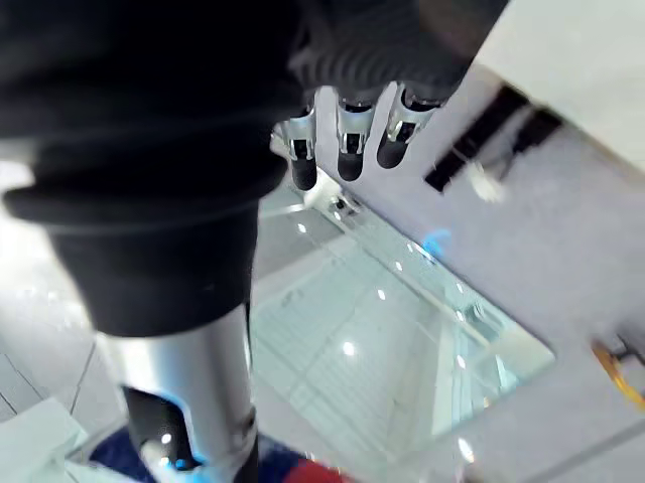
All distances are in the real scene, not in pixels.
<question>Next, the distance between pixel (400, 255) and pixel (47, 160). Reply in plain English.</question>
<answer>Looks like 65.9cm.</answer>
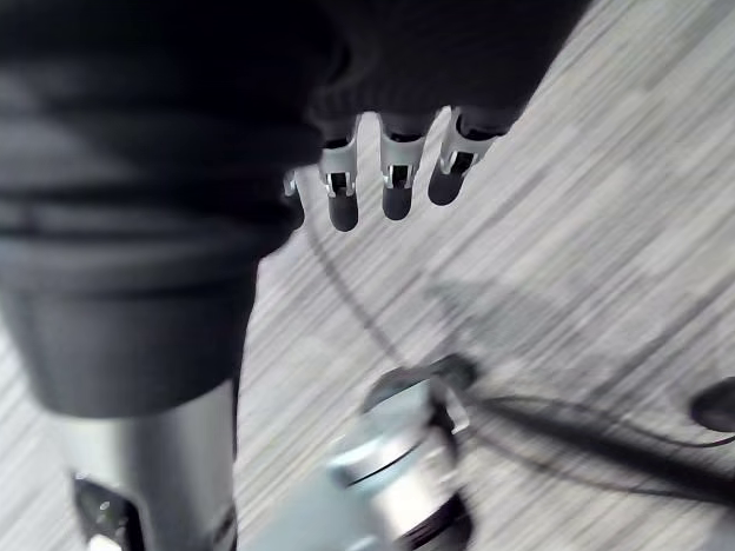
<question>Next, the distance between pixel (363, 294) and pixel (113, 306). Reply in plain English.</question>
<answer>Looks like 51.9cm.</answer>
